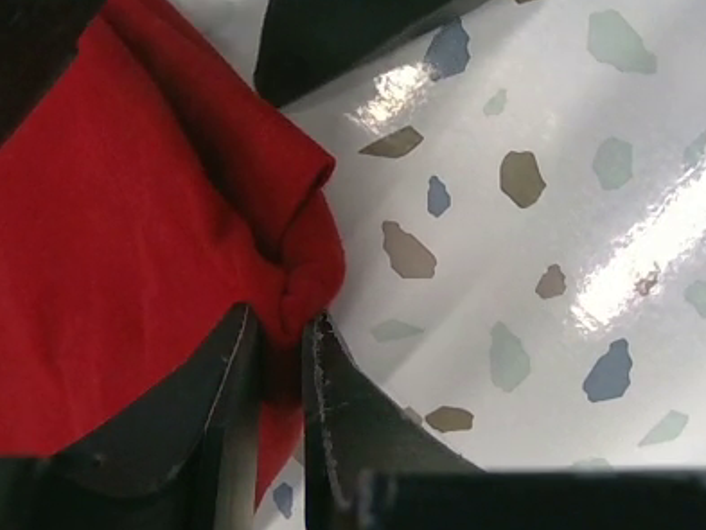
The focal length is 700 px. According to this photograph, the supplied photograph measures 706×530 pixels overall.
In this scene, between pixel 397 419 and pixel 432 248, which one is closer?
pixel 397 419

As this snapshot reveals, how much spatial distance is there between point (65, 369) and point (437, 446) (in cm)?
16.0

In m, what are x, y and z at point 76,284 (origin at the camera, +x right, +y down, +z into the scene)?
(-0.084, 0.006, 0.209)

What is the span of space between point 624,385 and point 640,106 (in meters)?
0.078

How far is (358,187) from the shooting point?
20.9 cm

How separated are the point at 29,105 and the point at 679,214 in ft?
0.540

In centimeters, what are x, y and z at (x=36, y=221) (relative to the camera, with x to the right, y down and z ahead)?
(-9.6, -1.3, 20.8)

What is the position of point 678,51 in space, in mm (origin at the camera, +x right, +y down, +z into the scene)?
(87, -57, 186)

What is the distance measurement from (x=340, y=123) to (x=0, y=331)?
4.86 inches

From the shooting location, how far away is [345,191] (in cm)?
21.0

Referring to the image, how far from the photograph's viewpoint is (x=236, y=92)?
0.189 metres

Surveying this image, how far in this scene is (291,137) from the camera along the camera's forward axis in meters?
0.175

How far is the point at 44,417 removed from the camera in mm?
215

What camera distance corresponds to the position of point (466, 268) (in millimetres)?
207

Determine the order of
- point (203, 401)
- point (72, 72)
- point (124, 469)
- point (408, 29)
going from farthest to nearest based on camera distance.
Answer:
1. point (72, 72)
2. point (408, 29)
3. point (203, 401)
4. point (124, 469)

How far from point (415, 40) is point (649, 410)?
0.124m

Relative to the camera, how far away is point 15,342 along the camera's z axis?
213 millimetres

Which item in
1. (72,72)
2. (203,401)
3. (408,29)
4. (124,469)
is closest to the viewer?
(124,469)

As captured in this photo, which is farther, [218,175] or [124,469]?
[218,175]

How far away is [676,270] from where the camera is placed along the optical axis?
0.196 meters

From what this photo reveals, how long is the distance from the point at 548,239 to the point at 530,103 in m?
0.039

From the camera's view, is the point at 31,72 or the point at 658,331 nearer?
the point at 31,72

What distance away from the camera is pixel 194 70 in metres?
0.190
